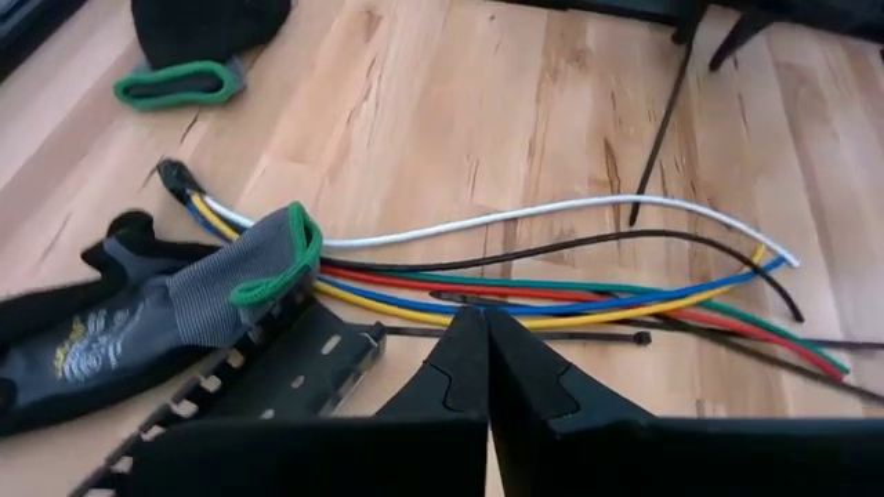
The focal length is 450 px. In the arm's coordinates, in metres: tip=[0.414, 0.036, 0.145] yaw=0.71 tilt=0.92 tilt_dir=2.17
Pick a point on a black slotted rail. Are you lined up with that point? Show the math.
Black slotted rail: at (263, 380)
Going straight down, the gripper lands at: (427, 437)
Error right in the picture ≈ -0.086 m
Error up in the picture ≈ 0.024 m
Picture right, in the arm's axes = (cos(yaw), sin(yaw)) = (cos(0.71), sin(0.71)) = (0.758, 0.652)
Picture up, in the arm's axes = (-sin(yaw), cos(yaw)) = (-0.652, 0.758)
Move = error right × picture right + error up × picture up = -0.086 × (0.758, 0.652) + 0.024 × (-0.652, 0.758) = (-0.081, -0.038) m
New position = tip + move = (0.414, 0.036) + (-0.081, -0.038) = (0.333, -0.002) m
Distance to move = √((-0.081)² + (-0.038)²) = 0.089 m
Lined up (within 0.02 m)? 0.089 ≥ 0.02, so no
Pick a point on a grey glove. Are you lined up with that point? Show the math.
Grey glove: at (180, 298)
Going straight down, the gripper lands at: (427, 437)
Error right in the picture ≈ -0.125 m
Error up in the picture ≈ 0.053 m
Picture right, in the arm's axes = (cos(yaw), sin(yaw)) = (cos(0.71), sin(0.71)) = (0.758, 0.652)
Picture up, in the arm's axes = (-sin(yaw), cos(yaw)) = (-0.652, 0.758)
Move = error right × picture right + error up × picture up = -0.125 × (0.758, 0.652) + 0.053 × (-0.652, 0.758) = (-0.129, -0.041) m
New position = tip + move = (0.414, 0.036) + (-0.129, -0.041) = (0.285, -0.005) m
Distance to move = √((-0.129)² + (-0.041)²) = 0.135 m
Lined up (within 0.02 m)? 0.135 ≥ 0.02, so no
